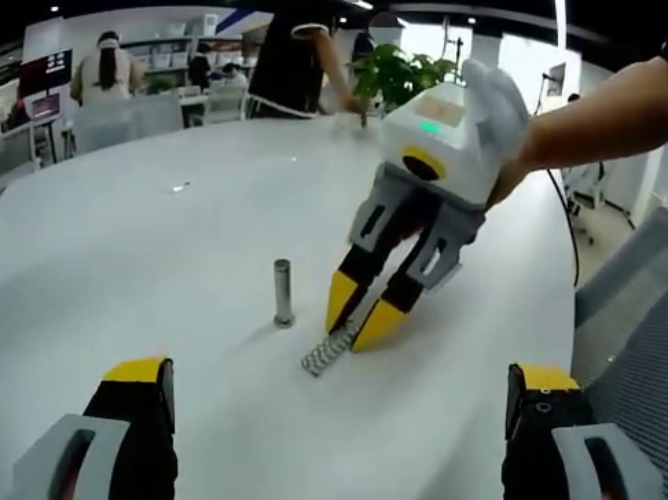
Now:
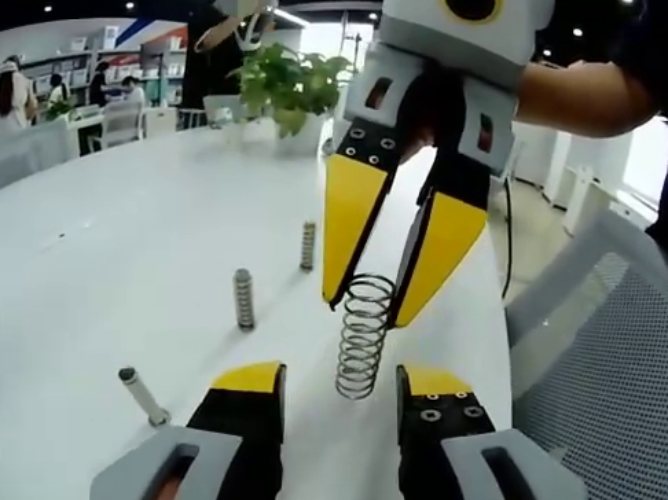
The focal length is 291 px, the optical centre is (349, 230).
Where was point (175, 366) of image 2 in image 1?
[303, 283]
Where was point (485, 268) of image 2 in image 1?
[562, 256]
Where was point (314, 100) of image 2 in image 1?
hidden
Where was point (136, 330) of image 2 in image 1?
[268, 255]
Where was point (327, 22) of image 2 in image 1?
[427, 24]
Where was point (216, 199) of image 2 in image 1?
[335, 173]
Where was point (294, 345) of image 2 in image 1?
hidden
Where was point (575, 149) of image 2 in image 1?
[662, 174]
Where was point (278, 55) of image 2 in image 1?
[390, 53]
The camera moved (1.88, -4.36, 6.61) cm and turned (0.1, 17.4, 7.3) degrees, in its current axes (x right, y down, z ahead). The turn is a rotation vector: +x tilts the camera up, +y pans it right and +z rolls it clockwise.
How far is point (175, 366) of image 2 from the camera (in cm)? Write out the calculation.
Same point in image 1: (303, 283)
Lens distortion: too large to triangulate
Depth by eye ~ 17.5 cm
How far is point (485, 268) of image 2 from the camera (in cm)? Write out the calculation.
Same point in image 1: (562, 256)
Lens distortion: too large to triangulate
Depth by eye ~ 36.8 cm
